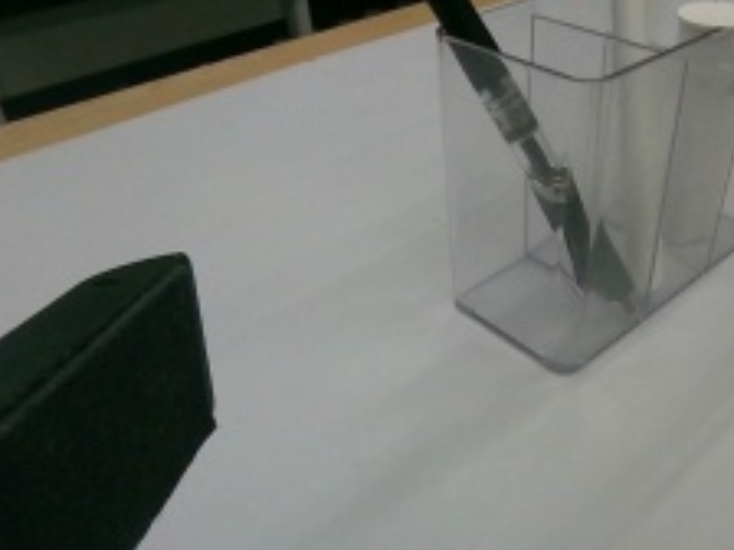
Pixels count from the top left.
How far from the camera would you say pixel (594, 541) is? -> approximately 181 millimeters
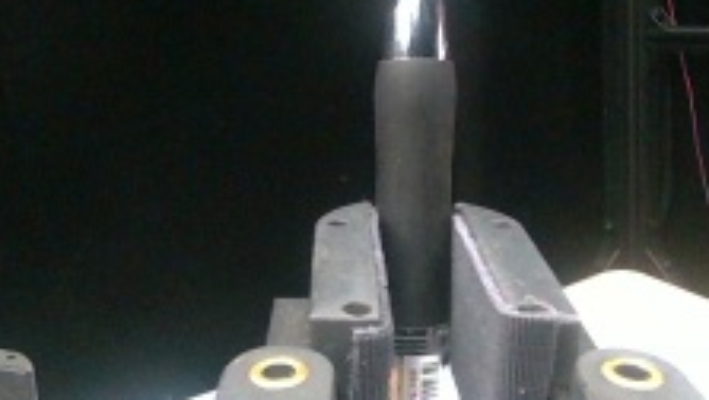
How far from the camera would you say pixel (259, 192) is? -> approximately 1053 millimeters
